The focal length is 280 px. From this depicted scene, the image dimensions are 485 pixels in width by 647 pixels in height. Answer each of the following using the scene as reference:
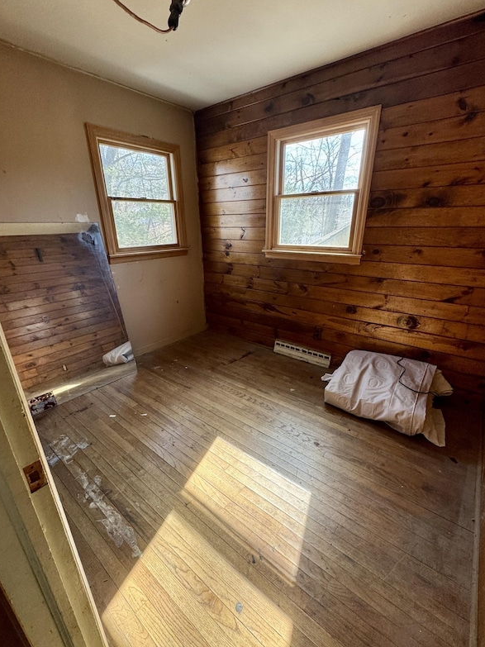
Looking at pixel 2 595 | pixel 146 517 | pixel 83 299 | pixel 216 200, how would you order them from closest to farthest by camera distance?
pixel 2 595 < pixel 146 517 < pixel 83 299 < pixel 216 200

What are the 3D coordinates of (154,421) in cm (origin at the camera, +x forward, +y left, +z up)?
(205, 65, -73)

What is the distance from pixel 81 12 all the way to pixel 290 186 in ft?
5.71

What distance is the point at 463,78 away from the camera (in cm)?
178

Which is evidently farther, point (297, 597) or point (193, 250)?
point (193, 250)

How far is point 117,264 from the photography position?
2.71 metres

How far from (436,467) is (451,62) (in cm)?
246

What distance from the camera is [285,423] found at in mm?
2025

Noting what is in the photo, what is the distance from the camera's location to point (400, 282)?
2223 millimetres

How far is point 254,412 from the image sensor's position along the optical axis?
7.02 ft

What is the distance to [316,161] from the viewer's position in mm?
2435

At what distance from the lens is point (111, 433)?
1.93 metres

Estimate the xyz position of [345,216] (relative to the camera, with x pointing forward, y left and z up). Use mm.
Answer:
(2375, -852, 884)

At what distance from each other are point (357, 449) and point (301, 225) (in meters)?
1.92

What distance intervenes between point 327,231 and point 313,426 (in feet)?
5.37

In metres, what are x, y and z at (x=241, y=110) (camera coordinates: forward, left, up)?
(2.72, 0.01, 2.00)

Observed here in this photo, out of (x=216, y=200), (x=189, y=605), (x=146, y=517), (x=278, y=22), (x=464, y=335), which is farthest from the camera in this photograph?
(x=216, y=200)

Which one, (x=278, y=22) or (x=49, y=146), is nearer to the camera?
(x=278, y=22)

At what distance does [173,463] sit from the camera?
1.69 meters

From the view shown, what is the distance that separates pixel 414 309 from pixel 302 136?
1.69 meters

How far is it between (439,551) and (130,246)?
308 centimetres

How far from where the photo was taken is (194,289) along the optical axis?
3.52m

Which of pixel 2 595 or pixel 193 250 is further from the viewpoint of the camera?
pixel 193 250
